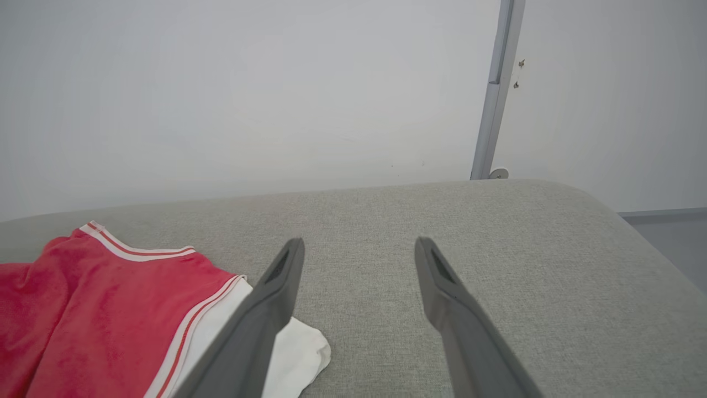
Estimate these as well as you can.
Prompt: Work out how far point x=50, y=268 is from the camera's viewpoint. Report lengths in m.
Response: It's 0.277 m away.

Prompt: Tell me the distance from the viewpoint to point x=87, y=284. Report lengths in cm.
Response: Depth: 27.3 cm.

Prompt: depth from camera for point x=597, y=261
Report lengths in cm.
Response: It's about 27.1 cm away.

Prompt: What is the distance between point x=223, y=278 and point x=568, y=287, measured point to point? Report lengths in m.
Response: It comes to 0.326 m.

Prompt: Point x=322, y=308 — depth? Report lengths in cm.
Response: Somewhere near 24.5 cm.

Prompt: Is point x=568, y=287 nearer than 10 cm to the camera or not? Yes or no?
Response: no

